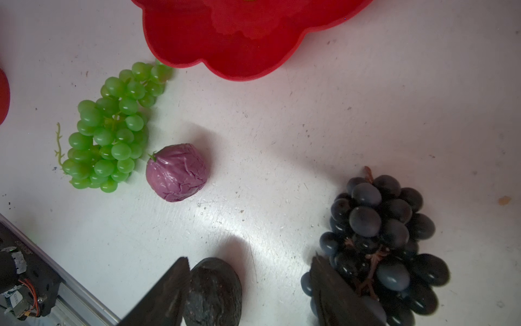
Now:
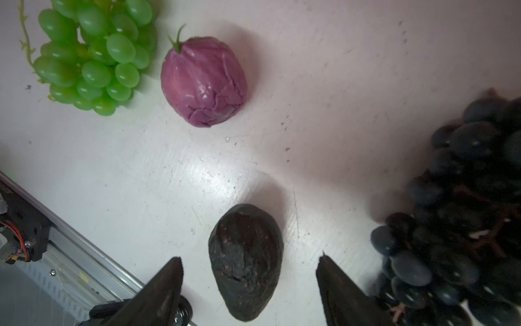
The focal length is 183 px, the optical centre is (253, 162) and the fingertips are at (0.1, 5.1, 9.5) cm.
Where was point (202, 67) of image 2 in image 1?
[169, 169]
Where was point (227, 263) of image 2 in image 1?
[191, 309]
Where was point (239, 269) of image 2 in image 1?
[200, 314]
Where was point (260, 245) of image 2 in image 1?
[215, 293]
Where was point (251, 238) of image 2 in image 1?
[208, 288]
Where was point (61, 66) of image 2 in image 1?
[80, 167]
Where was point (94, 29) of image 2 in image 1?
[103, 142]
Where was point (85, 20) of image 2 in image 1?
[98, 138]
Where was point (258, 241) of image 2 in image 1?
[214, 290]
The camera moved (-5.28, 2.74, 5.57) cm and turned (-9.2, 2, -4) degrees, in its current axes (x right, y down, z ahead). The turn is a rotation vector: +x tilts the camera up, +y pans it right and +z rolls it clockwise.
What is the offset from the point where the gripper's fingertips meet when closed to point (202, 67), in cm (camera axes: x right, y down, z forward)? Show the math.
Same point in image 1: (169, 169)
Lens distortion: small, but non-square pixels can throw off triangulation
Estimated depth ≈ 11.5 cm
Right of the camera ≈ -3.2 cm
Down from the camera ≈ -5.6 cm
From the fingertips = (right, down, depth) − fingertips = (-3.2, -5.6, 11.5) − (0.1, 5.1, 9.5) = (-3.3, -10.7, 2.0) cm
Between the fingers? no
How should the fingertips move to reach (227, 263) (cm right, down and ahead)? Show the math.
Same point in image 1: (191, 309)
Lens distortion: small
With the camera's turn undone = (191, 309) rotated by (9.2, -2, 4) degrees = (182, 263)
Shift in x = 182 − 227 = -45 px
Pixels from centre = 182 − 253 = -71 px
Depth = (focal length × move right − pixels from centre × move ahead) / shift = (183 × (-5.28) − (-71) × 5.57) / (-45) = (-966.24 − (-395.47)) / (-45) = -570.77 / (-45) = 12.7 cm
Right of the camera ≈ -1.8 cm
Down from the camera ≈ 6.6 cm
From the fingertips = (right, down, depth) − fingertips = (-1.8, 6.6, 12.7) − (0.1, 5.1, 9.5) = (-1.9, 1.5, 3.2) cm
Between the fingers? no
